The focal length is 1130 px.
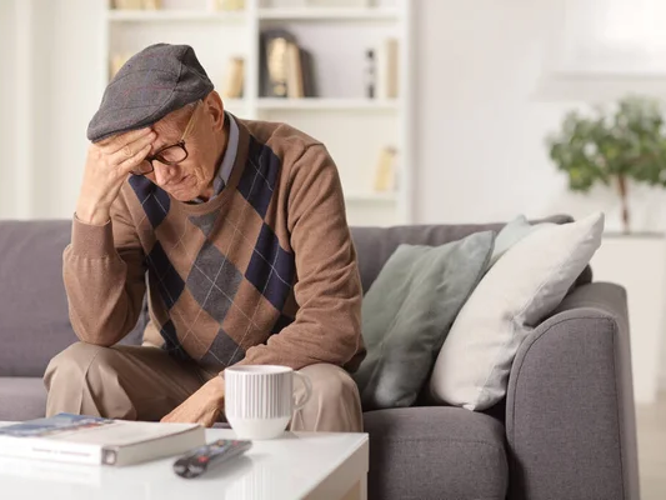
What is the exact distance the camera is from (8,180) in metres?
5.27

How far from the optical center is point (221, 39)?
5.42m

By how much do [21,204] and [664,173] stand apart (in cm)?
297

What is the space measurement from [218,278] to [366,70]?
10.7ft

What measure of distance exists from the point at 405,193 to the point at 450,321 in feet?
9.61

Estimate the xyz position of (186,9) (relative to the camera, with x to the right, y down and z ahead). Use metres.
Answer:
(-0.71, -1.17, 5.49)

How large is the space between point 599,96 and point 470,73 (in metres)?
0.60

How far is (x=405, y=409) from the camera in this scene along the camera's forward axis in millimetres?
2086

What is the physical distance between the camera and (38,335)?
265 centimetres

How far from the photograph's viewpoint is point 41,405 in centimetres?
230

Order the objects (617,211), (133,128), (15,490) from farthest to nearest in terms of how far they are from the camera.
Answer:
1. (617,211)
2. (133,128)
3. (15,490)

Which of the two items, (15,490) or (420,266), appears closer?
(15,490)

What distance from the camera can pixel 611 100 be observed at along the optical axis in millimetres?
5189

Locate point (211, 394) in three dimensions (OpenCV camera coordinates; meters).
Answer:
(-0.19, 0.23, 1.81)

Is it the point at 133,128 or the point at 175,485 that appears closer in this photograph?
the point at 175,485

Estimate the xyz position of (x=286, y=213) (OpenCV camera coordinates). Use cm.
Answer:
(-8, -7, 207)

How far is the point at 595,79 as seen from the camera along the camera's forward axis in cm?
519

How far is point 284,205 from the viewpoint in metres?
2.06

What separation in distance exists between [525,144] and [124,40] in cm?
199

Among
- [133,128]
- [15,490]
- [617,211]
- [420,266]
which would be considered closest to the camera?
[15,490]

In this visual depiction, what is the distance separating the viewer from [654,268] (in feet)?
15.7

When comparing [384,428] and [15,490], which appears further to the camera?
[384,428]

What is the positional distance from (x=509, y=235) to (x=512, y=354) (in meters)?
0.44
